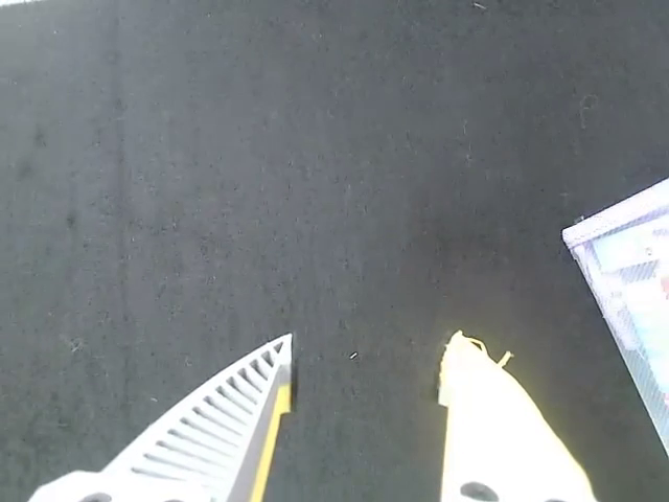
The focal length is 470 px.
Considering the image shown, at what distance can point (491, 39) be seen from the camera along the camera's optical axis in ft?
0.80

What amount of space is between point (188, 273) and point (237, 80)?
10.4 cm

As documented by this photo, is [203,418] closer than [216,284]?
Yes

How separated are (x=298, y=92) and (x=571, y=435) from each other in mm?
211

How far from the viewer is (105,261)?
0.795 ft

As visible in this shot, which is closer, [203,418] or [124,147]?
[203,418]

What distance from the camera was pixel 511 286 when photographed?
0.751 feet

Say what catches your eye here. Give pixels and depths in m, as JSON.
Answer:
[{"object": "pouch", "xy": [627, 283], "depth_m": 0.223}]

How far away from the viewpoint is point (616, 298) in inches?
8.82

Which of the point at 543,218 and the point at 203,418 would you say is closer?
the point at 203,418

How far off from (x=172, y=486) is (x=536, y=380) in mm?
193

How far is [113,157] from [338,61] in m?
0.13

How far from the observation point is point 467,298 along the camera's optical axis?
229mm

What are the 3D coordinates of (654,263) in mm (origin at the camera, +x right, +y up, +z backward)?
(154, -8, -221)

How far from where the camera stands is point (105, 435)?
0.23m

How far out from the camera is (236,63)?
250 millimetres

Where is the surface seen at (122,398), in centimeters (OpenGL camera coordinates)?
(-9.7, -7.5, -23.3)

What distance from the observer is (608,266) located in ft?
0.74
